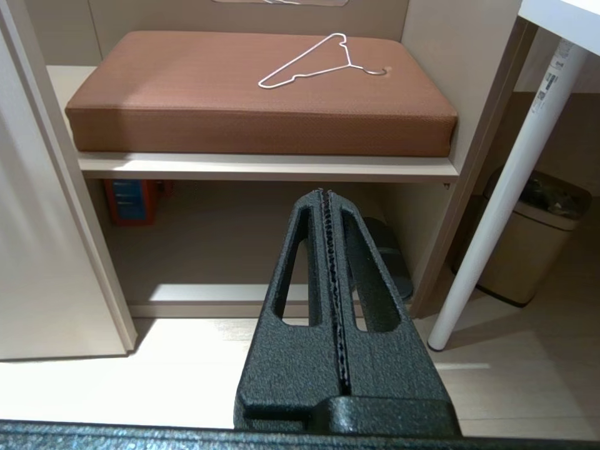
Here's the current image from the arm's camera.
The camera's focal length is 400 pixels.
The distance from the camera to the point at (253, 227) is 111.1 centimeters.
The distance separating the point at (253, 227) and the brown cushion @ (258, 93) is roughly 46.1 centimeters.
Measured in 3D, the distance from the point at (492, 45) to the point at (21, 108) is 67.6 centimeters.
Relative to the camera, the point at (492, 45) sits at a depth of 62.0 centimeters.
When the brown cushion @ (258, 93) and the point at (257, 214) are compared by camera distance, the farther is the point at (257, 214).
